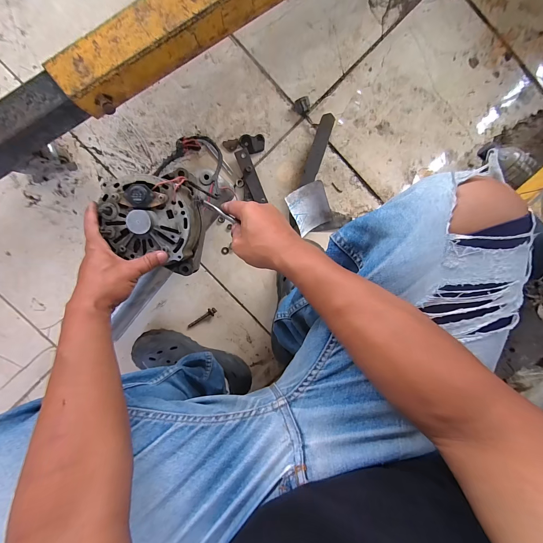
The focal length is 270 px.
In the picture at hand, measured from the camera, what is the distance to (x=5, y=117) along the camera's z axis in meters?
0.444

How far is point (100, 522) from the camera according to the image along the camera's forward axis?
21.5cm

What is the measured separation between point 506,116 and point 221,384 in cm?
83.8

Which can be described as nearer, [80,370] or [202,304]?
[80,370]

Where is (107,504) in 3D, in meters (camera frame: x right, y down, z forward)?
(-0.138, 0.197, 0.225)

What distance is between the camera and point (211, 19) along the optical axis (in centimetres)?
43.3

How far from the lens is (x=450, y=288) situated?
0.813ft

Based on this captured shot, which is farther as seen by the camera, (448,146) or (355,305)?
(448,146)

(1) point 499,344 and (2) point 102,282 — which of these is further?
(2) point 102,282

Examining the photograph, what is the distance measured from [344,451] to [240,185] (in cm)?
53.1

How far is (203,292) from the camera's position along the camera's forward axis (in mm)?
641

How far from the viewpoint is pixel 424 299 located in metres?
0.263

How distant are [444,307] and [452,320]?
16 millimetres

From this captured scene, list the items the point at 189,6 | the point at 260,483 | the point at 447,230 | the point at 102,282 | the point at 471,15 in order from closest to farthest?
the point at 447,230, the point at 260,483, the point at 102,282, the point at 189,6, the point at 471,15

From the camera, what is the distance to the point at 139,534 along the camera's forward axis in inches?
10.62

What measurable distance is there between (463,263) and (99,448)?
14.52 inches

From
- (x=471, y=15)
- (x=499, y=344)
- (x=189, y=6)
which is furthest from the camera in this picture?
(x=471, y=15)

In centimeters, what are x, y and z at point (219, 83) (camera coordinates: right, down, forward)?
(-11.3, -41.1, 58.4)

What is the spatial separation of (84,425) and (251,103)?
2.083ft

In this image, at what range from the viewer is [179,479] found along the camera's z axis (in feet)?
0.955

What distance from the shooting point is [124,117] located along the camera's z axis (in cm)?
59.6

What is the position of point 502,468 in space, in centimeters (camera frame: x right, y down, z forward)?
(14.3, 12.2, 16.5)

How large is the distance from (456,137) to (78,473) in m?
0.823
